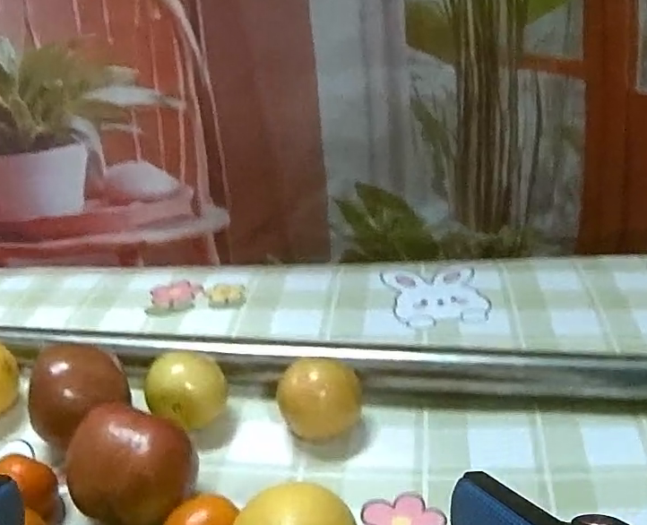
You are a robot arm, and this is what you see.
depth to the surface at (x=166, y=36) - 25.5 inches
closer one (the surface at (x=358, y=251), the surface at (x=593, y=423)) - the surface at (x=593, y=423)
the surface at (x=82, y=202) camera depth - 29.0 inches
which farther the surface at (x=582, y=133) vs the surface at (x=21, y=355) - the surface at (x=582, y=133)
